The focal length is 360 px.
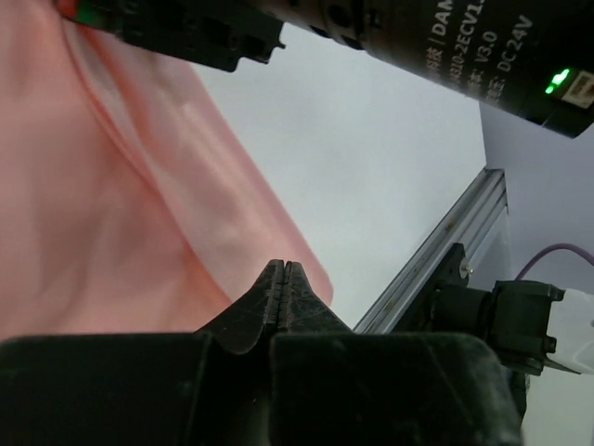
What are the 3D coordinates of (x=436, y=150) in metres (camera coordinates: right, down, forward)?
(0.167, -0.094, 0.441)

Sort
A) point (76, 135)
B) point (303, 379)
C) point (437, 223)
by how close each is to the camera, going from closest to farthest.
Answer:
point (303, 379) < point (76, 135) < point (437, 223)

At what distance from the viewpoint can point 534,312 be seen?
1.106 ft

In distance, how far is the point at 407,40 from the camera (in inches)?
2.84

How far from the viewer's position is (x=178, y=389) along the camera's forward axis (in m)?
0.031

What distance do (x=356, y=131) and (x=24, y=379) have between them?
12.52 inches

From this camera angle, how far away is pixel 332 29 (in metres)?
0.084

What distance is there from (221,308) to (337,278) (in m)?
0.120

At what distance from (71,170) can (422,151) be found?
0.356m

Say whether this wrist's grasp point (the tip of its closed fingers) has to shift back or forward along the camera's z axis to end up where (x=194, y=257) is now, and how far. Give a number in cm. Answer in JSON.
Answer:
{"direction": "forward", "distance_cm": 6.6}

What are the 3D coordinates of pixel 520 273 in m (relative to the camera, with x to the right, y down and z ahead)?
(0.420, 0.086, 0.684)

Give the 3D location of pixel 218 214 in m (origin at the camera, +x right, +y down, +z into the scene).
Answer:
(-0.049, -0.008, 0.218)

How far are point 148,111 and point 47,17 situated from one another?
5.4 centimetres

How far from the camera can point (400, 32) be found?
0.072 metres

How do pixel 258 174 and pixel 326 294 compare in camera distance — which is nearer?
pixel 258 174

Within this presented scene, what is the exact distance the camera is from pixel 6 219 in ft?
0.502

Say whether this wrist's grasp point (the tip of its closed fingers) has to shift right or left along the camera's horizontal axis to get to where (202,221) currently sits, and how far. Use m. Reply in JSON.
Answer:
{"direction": "left", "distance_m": 0.051}

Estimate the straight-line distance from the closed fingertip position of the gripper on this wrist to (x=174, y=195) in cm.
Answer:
8.9

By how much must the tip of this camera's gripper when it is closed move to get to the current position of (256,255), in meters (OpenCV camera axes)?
(-0.021, 0.001, 0.081)

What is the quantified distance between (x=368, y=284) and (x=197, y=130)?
22.5cm

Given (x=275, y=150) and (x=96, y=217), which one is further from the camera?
(x=275, y=150)

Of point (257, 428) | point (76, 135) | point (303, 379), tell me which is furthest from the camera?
point (76, 135)

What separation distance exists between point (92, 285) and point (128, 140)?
2.92 inches

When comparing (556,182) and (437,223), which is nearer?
(437,223)

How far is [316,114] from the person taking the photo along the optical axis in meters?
0.285

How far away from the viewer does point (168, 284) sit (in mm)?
205

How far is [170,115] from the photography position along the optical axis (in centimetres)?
19.2
